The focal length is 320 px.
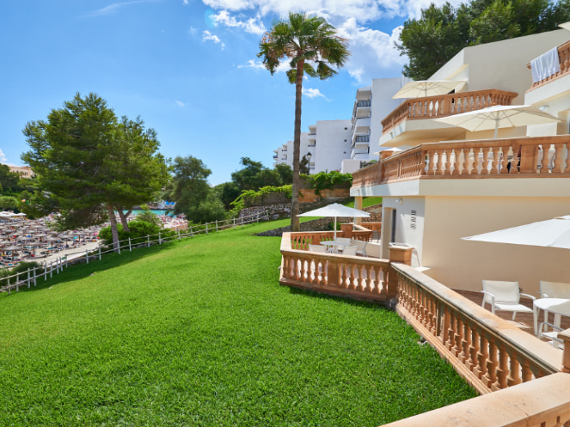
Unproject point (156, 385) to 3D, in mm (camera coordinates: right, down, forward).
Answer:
(-1933, 2547, 4591)

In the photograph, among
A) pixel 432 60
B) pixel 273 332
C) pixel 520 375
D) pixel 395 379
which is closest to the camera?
pixel 520 375

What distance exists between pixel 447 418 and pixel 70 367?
18.6ft

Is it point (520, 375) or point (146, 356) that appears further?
point (146, 356)

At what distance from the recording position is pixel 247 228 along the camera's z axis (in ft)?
94.3

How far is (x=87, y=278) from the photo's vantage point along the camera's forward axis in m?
15.3

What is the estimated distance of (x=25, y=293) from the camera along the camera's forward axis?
14.4 meters

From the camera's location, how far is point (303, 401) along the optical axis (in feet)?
14.2

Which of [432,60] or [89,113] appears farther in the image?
[432,60]

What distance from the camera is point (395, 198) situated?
39.8 ft

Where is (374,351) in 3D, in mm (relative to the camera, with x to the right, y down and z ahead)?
(1433, 2295, 5571)

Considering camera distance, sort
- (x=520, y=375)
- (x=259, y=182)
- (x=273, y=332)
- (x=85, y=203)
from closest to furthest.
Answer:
(x=520, y=375)
(x=273, y=332)
(x=85, y=203)
(x=259, y=182)

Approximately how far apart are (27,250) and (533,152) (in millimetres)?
47438

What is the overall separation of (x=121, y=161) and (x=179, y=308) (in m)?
18.4

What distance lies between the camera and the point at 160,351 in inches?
217

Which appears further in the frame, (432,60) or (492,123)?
(432,60)

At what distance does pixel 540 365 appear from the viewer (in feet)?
11.0

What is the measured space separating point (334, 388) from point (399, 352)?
155 centimetres

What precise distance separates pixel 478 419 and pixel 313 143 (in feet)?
255

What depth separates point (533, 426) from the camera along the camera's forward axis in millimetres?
2416

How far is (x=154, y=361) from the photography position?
5.22 m

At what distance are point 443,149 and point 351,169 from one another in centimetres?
3471

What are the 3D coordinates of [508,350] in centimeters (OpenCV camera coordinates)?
(246, 153, 394)
